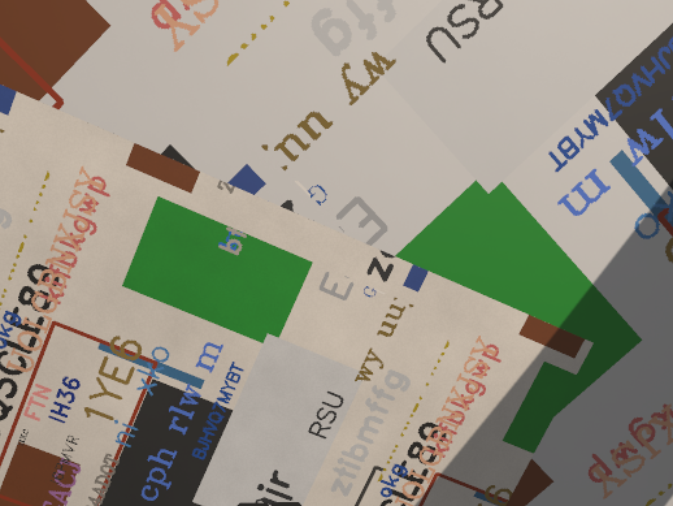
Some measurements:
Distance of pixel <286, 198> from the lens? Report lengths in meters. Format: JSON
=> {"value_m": 0.260}
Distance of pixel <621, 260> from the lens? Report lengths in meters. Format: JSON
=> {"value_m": 0.277}
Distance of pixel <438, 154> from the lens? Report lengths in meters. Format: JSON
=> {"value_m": 0.262}
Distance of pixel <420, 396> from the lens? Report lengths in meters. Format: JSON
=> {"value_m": 0.281}
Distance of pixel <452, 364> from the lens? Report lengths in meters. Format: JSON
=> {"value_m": 0.279}
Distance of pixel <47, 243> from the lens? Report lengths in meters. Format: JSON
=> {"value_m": 0.255}
